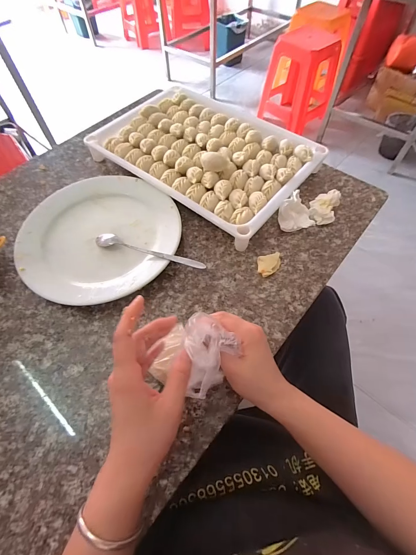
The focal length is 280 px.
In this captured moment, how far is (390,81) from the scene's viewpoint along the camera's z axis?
1.791 m

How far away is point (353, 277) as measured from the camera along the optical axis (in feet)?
4.394

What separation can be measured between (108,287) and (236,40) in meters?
2.584

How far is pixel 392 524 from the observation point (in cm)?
26.0

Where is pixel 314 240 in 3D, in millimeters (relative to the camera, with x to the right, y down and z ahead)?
(173, -60, 448)

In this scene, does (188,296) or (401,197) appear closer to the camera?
(188,296)

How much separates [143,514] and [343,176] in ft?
1.934

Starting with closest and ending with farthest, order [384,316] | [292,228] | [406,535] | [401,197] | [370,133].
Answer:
1. [406,535]
2. [292,228]
3. [384,316]
4. [401,197]
5. [370,133]

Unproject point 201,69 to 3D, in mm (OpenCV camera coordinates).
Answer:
(-52, -1616, 2154)

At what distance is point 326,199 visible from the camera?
1.535 feet

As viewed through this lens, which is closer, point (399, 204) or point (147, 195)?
point (147, 195)

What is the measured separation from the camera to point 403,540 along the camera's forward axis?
25.5cm

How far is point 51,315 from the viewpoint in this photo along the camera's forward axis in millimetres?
391

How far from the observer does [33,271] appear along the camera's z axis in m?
0.398

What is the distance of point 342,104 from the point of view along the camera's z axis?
1.943 metres

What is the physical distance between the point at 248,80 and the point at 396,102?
1.014 m

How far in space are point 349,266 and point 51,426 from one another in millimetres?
1362

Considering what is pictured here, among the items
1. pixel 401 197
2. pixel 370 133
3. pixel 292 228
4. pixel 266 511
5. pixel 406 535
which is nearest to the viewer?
pixel 406 535

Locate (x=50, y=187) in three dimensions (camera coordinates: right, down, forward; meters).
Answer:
(-0.298, -0.170, 0.525)

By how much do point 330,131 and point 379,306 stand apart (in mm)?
1103

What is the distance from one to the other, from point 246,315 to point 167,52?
2.396 metres

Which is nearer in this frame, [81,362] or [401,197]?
[81,362]

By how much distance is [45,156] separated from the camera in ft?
1.844
